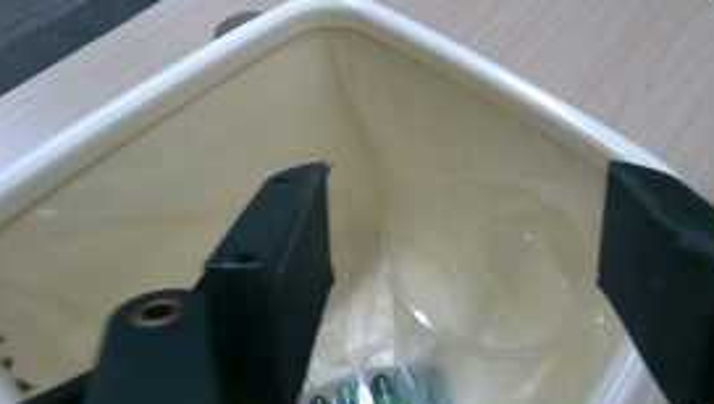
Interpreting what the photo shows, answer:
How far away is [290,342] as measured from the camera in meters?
0.08

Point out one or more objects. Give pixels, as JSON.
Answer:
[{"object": "clear round plastic cup", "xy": [492, 276]}]

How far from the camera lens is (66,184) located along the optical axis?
0.567 feet

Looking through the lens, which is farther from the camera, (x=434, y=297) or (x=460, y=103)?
(x=434, y=297)

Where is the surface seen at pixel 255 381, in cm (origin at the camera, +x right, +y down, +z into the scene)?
(-1.3, 2.3, 7.6)

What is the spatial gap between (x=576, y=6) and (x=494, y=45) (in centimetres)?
8.3

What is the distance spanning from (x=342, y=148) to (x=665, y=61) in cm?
27.1

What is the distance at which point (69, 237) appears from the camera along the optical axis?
0.18m

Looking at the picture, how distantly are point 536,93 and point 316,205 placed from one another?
10.4cm

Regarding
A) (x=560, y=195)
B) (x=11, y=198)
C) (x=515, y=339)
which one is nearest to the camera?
(x=11, y=198)

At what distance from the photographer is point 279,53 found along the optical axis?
20.6 centimetres

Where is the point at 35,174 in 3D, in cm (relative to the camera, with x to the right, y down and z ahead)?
(-8.6, -0.8, 16.4)

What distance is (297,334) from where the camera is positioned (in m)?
0.08

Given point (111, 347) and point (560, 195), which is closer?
point (111, 347)

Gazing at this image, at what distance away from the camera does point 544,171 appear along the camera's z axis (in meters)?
0.18

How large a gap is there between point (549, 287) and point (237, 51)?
14.7 cm

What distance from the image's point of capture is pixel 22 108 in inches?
15.82

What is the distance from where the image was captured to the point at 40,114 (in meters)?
0.40
